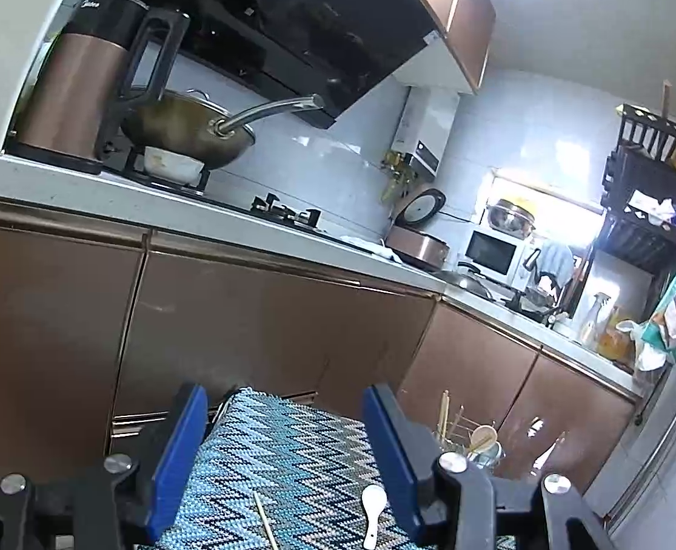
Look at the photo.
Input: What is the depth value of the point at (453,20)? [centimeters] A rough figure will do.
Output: 113 centimeters
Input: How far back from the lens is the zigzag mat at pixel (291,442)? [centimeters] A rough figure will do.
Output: 62 centimeters
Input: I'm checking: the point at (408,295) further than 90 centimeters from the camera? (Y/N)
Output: Y
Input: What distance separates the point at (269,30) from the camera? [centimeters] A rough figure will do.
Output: 84 centimeters
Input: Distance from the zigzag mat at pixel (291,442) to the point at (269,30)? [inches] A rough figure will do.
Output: 39 inches
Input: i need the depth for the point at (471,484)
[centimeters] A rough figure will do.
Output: 7 centimeters
